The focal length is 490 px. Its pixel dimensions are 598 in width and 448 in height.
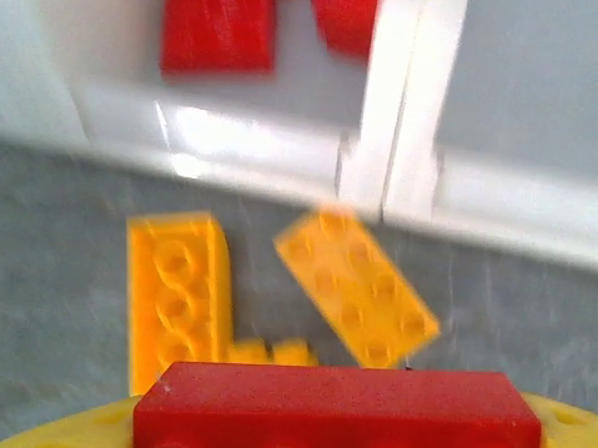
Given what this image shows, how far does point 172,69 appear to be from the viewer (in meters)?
0.203

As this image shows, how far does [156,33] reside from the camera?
213 mm

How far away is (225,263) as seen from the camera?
18.8 centimetres

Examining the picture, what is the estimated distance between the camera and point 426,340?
17.4 centimetres

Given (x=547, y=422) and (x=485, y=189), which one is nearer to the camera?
(x=547, y=422)

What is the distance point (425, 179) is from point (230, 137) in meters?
0.064

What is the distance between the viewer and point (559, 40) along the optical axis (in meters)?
0.189

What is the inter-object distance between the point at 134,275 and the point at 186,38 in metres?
0.092

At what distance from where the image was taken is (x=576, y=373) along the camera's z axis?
0.172m

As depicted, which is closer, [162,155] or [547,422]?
[547,422]

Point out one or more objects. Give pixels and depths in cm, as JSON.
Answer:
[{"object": "red brick", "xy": [337, 437], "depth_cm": 7.4}]

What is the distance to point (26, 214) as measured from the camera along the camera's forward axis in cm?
21.8

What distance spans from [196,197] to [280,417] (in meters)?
0.143

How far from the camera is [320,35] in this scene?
204mm

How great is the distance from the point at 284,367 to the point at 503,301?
0.121 meters

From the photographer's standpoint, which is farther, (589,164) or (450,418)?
(589,164)

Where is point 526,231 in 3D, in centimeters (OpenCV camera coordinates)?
(7.3, 0.2, 15.1)

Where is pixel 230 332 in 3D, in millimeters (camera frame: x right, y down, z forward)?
(-26, 41, 188)
